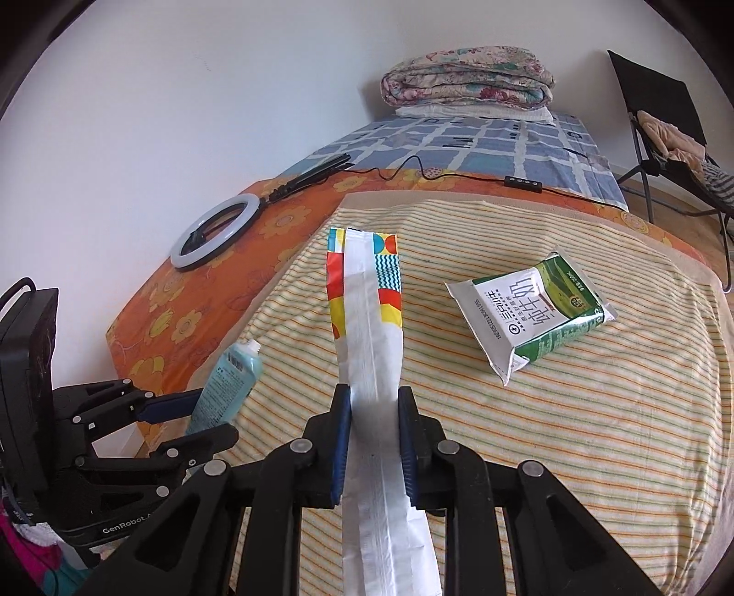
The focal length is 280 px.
The distance between the camera and the surface at (x=395, y=525) comes out to 8.4 centimeters.
The range from the camera to the surface at (x=356, y=119) is 104.9 centimeters.
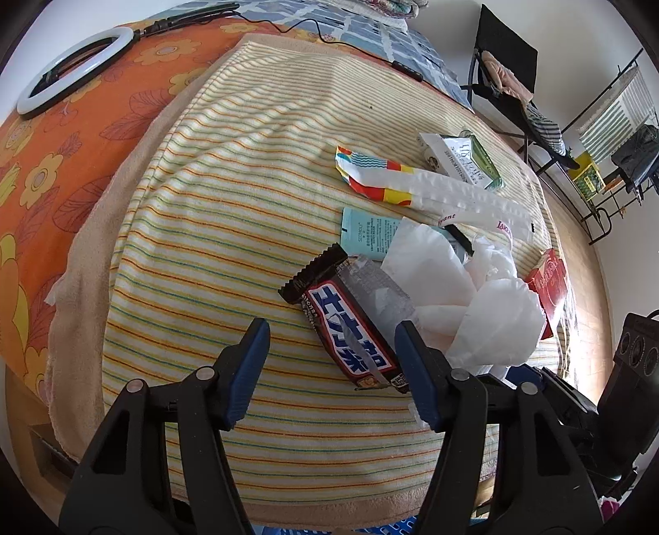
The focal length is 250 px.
The distance between the camera and the surface at (x=248, y=263) comes out to 14.1 centimeters.
The range from the camera to the surface at (x=232, y=141) is 16.9 centimeters.
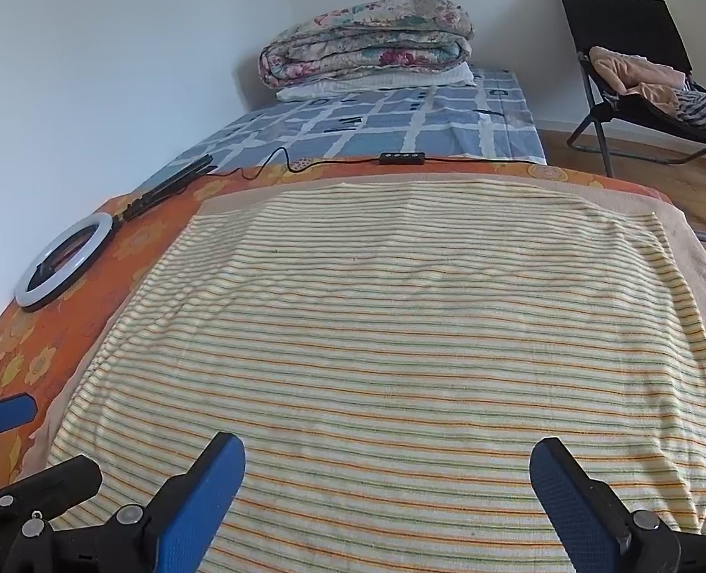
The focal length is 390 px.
The distance between the camera and the surface at (x=541, y=103) comes out to 146.7 centimeters.
The range from the camera to the surface at (x=460, y=208) is 40.1 centimeters.
